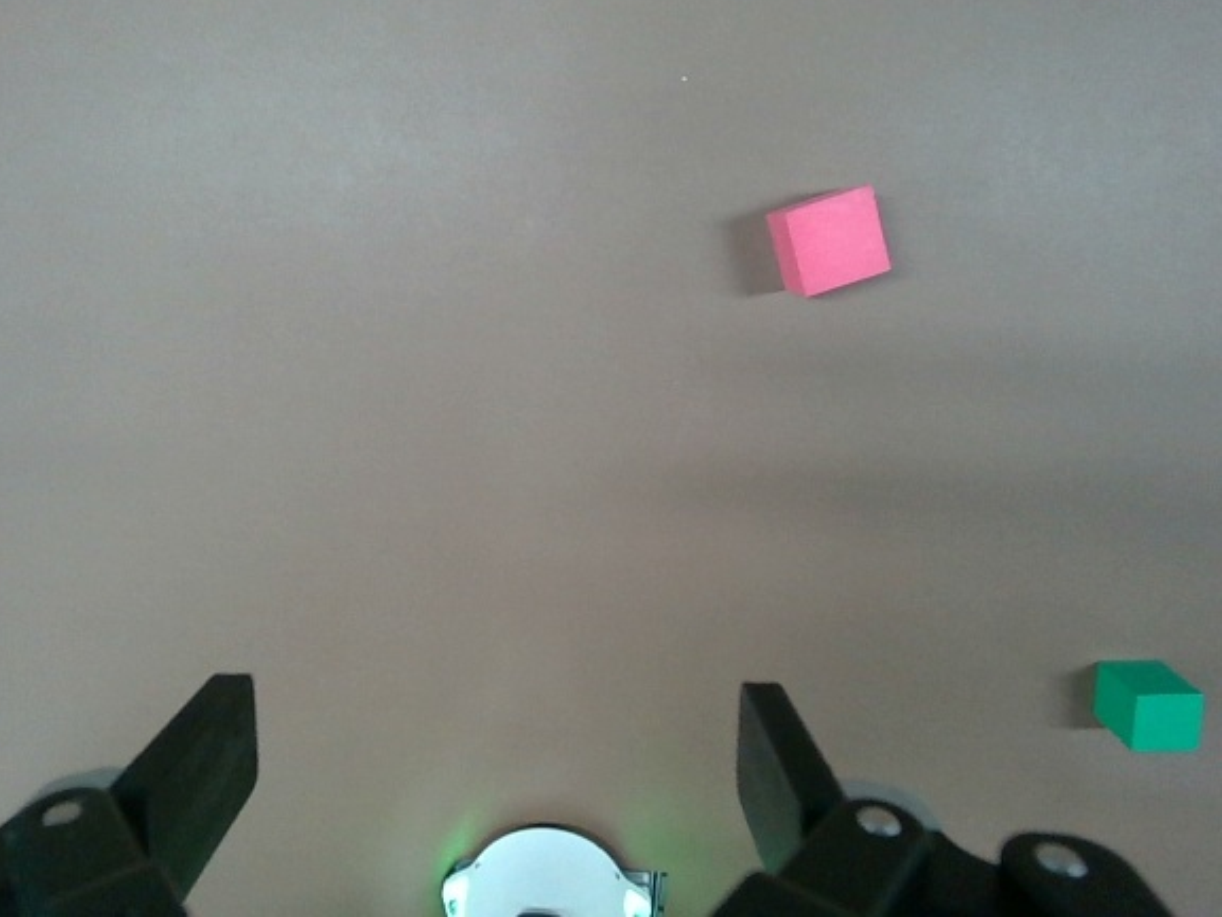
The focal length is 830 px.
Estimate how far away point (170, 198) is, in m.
0.630
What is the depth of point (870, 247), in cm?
55.2
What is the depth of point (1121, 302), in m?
0.608
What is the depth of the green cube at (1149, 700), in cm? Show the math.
Actual size: about 6.9 cm
Opposite edges: (1149, 661), (1149, 750)
Size in pixels = 750 - 661 = 89 px
Depth = focal length * actual size / size in pixels = 830 * 6.9 / 89 = 64.3 cm
